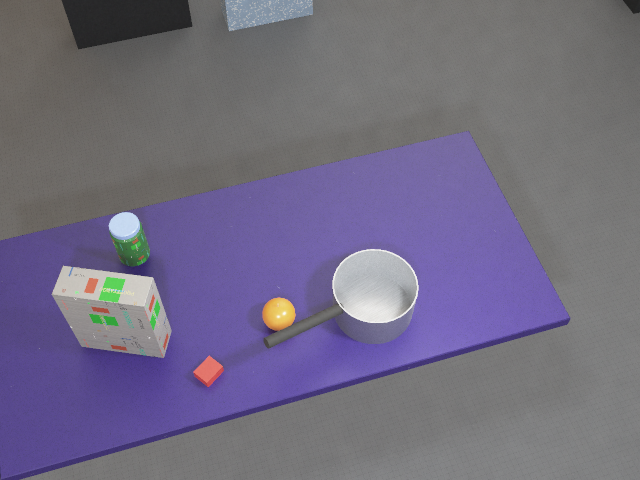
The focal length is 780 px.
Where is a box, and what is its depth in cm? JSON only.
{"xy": [113, 311], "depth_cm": 141.4}
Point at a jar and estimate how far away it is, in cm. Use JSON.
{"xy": [129, 239], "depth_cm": 159.4}
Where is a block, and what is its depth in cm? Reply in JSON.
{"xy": [208, 371], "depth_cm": 151.6}
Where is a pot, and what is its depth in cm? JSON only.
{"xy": [366, 297], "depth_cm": 162.8}
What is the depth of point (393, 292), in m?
1.63
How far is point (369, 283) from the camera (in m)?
1.65
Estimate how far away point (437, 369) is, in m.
2.50
